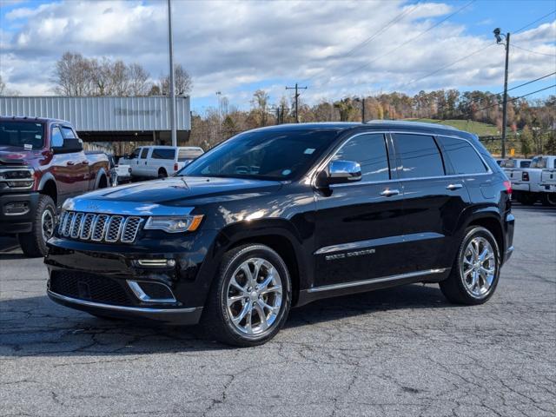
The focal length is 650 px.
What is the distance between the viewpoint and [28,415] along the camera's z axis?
3.75 m

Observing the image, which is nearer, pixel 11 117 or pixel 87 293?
pixel 87 293

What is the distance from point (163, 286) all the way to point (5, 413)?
138 centimetres

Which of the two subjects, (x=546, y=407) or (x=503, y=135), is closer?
(x=546, y=407)

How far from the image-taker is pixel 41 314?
618 centimetres

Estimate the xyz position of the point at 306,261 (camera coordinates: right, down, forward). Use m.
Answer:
(0.23, 0.44, 5.40)

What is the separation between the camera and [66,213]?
5.35 meters

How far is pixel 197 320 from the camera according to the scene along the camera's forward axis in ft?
16.0

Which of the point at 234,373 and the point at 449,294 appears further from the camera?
the point at 449,294

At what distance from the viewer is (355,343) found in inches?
210

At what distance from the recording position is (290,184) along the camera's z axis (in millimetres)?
5430

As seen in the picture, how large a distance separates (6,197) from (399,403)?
701 centimetres

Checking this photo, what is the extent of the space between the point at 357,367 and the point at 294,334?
0.99m

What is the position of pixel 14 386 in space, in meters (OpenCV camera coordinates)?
(-1.71, 1.15, 4.23)

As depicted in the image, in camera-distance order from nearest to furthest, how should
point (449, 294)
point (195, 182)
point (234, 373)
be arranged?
1. point (234, 373)
2. point (195, 182)
3. point (449, 294)

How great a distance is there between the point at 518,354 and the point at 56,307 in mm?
4307

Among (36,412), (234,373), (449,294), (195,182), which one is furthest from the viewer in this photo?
(449,294)

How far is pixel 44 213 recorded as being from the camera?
9.81 meters

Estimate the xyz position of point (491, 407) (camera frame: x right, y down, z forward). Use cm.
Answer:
(131, 122, 402)

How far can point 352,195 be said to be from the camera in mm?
5750

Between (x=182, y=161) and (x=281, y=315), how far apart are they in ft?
81.9

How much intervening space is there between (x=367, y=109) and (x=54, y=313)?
245 feet

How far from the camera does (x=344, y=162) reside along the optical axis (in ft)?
18.3
